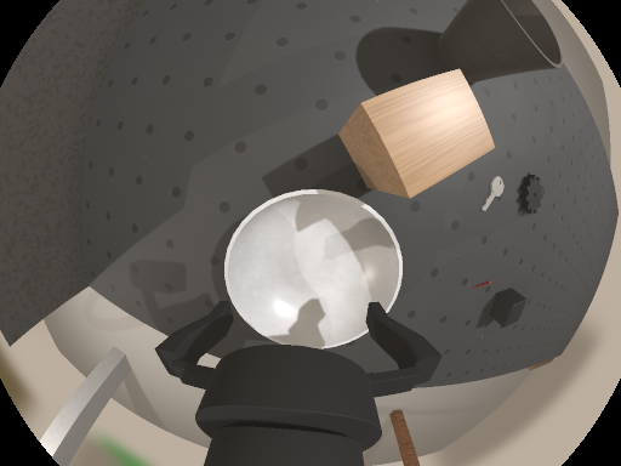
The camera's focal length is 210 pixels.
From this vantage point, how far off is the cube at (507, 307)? approx. 182 mm
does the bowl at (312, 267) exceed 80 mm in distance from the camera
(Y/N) Y
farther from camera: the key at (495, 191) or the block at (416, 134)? the key
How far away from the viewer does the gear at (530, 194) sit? approx. 160 mm
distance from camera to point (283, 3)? approx. 121 mm
